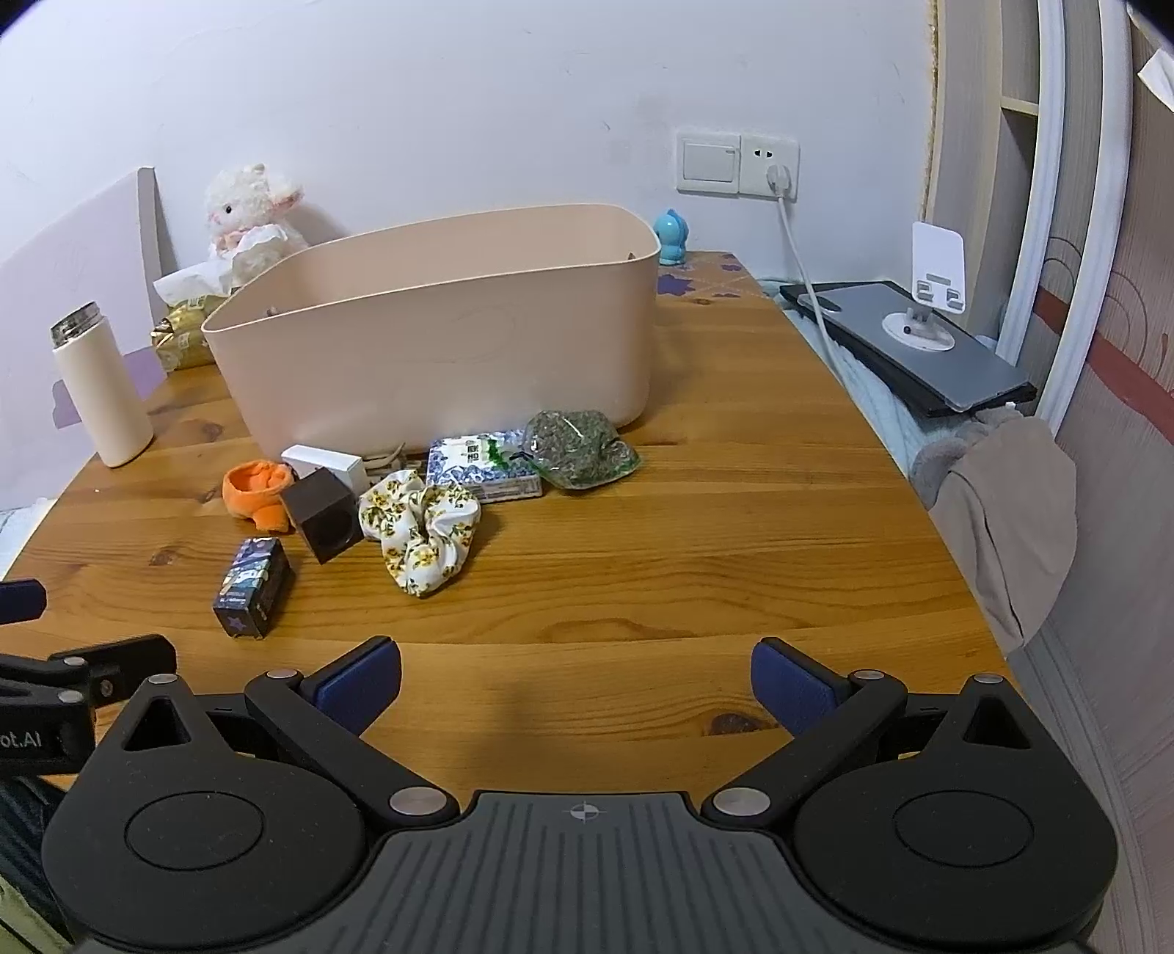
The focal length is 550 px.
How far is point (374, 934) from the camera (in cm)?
3.5
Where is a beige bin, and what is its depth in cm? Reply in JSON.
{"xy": [441, 346], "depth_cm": 28.4}
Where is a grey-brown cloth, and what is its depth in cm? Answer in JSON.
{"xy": [1006, 514], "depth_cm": 41.4}
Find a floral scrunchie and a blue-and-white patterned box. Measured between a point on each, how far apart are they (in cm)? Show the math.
Floral scrunchie: pixel (423, 533), depth ≈ 27.2 cm
Blue-and-white patterned box: pixel (481, 470), depth ≈ 29.6 cm
Offset across the image ≈ 4.2 cm
Depth offset = 29.6 − 27.2 = 2.4 cm
Distance = √(offset across the image² + depth offset²) = √(4.2² + 2.4²) = 4.8 cm
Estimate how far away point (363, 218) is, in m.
0.64
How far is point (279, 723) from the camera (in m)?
0.07
